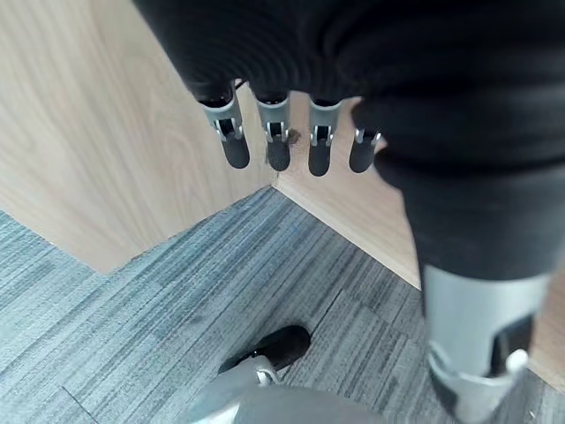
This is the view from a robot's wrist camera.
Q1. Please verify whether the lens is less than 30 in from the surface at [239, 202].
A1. yes

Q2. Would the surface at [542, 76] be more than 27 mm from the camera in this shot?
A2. yes

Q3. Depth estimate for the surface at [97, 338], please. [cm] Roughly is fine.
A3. The camera is 48 cm from the surface at [97, 338].

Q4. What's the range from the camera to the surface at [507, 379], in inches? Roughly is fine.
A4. 3 in or so.

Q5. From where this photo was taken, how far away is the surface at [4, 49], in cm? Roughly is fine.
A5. Roughly 20 cm.

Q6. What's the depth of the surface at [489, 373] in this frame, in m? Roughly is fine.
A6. That's 0.08 m.

